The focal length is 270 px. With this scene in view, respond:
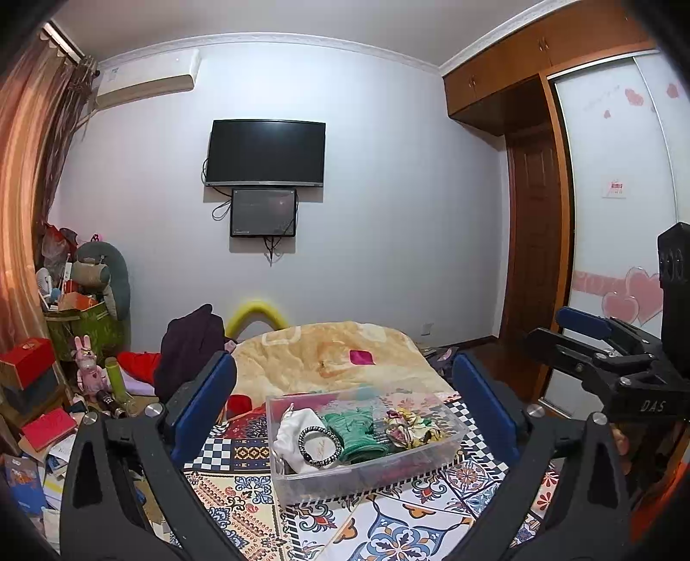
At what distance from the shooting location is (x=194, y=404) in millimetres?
74

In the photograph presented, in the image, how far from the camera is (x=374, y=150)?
5.553 feet

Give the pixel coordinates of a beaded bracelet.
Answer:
(320,447)

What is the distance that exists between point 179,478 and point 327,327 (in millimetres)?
958

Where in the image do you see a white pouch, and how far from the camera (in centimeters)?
(293, 432), 29.2 centimeters

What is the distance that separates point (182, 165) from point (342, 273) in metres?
1.287

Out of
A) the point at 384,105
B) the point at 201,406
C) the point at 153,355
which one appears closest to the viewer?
the point at 201,406

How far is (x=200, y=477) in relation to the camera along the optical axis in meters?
0.250

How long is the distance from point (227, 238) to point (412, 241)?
1268 millimetres

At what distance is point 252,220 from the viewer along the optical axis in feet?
4.804

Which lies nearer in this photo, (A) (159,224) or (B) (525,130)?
(A) (159,224)

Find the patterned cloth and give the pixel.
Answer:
(388,527)

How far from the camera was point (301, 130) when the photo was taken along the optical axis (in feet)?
4.782

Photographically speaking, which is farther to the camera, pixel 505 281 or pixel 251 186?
pixel 505 281

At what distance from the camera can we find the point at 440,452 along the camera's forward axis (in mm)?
279

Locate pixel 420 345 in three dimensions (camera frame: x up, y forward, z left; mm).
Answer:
(-487, 1849, -548)

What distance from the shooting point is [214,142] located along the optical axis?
1314 mm

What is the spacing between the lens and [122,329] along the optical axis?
126.0 centimetres

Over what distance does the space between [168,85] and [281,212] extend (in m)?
1.277

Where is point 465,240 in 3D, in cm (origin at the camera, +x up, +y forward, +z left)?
(32.0, 204.0, -99.8)
